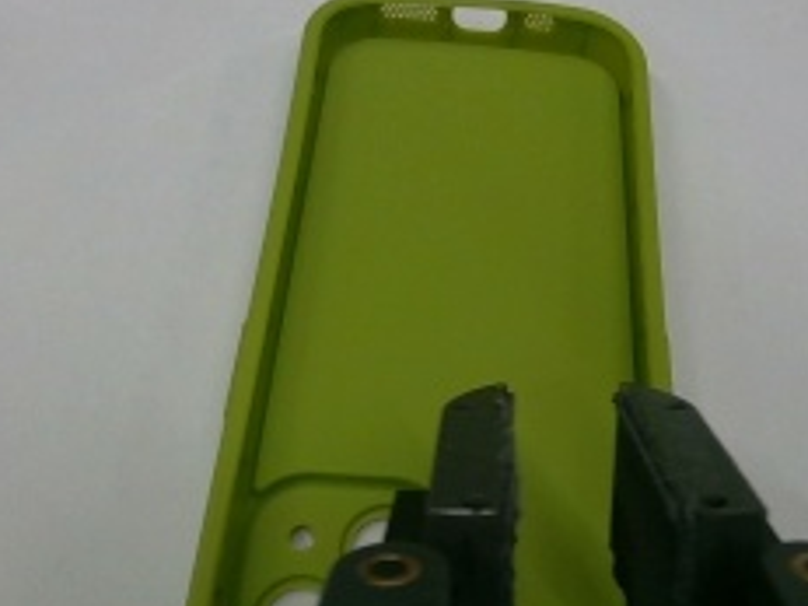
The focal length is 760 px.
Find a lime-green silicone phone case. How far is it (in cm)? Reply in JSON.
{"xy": [459, 260], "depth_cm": 15.7}
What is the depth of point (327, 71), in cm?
17.1
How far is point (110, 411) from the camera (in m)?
0.14
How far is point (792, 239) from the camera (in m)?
0.17
